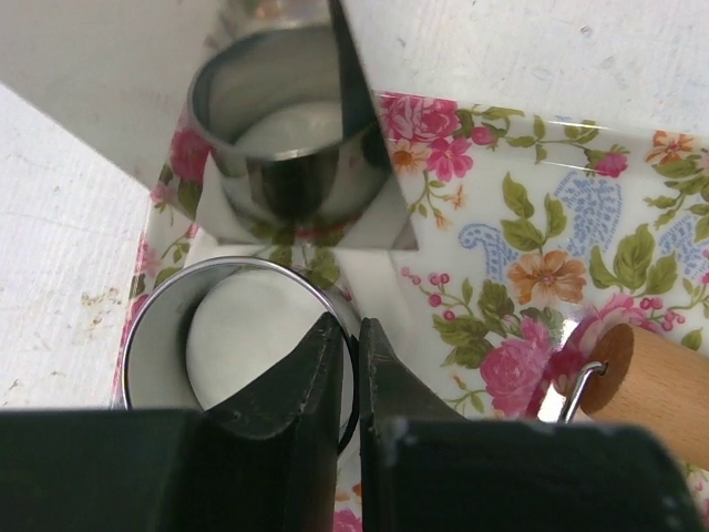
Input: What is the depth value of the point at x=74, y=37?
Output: roughly 19 centimetres
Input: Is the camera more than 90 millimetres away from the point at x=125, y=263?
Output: yes
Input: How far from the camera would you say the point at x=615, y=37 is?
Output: roughly 16 centimetres
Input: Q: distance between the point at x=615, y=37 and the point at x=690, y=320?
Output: roughly 10 centimetres
